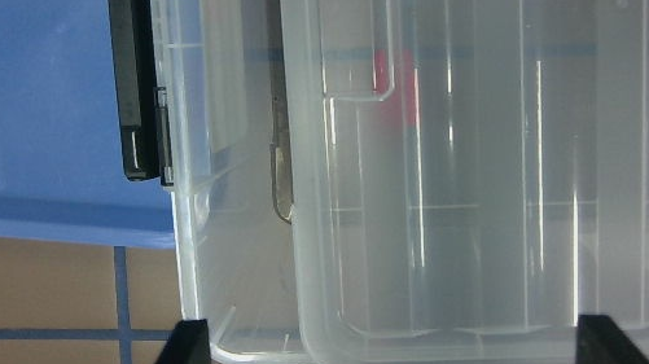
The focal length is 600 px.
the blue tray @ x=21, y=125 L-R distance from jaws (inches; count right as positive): -11
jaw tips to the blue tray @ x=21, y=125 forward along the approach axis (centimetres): 33
